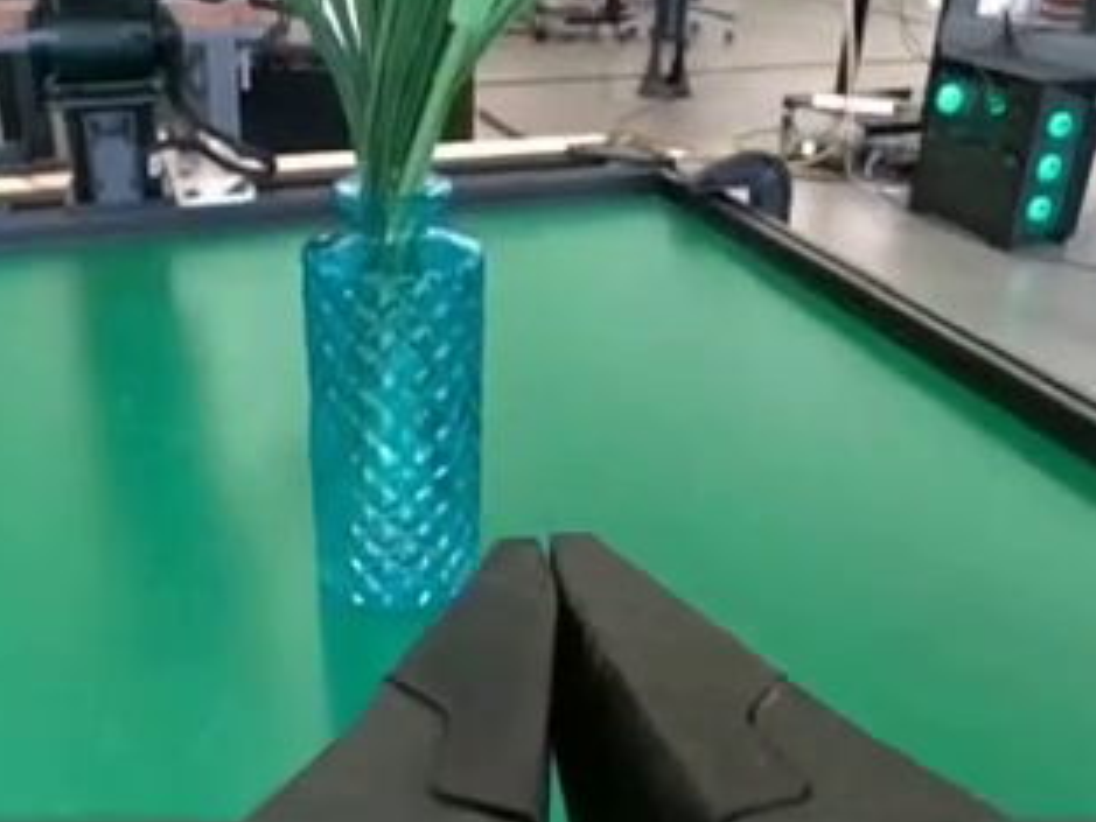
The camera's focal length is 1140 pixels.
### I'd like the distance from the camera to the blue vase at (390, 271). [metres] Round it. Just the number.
0.33

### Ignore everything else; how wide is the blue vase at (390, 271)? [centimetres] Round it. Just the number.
5

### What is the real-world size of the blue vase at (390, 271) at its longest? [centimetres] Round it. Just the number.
13

